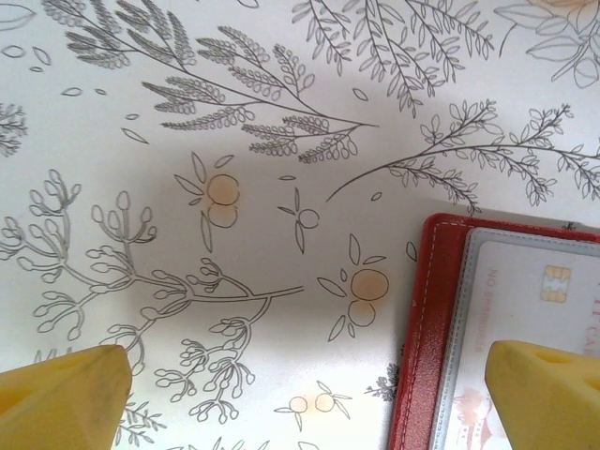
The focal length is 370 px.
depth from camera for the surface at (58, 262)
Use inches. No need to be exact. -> Somewhere near 5 in.
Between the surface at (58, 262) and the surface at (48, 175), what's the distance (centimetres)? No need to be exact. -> Looks like 3 cm.
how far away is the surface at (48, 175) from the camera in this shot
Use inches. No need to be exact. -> That's 5 in.
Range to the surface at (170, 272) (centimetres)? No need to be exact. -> I'd say 12 cm.
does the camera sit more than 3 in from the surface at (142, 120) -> Yes.
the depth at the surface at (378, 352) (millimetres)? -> The camera is 125 mm from the surface at (378, 352).
